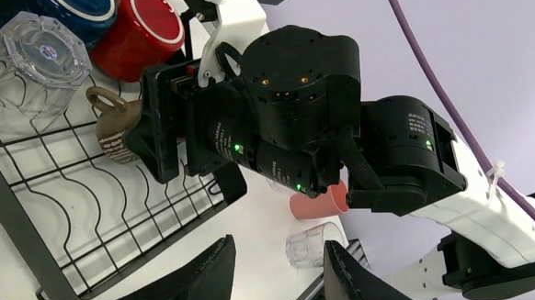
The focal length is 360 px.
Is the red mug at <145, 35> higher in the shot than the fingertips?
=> Yes.
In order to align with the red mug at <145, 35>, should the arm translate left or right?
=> Left.
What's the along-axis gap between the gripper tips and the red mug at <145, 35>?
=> 31.4 cm.
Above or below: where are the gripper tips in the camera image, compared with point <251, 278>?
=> Above.
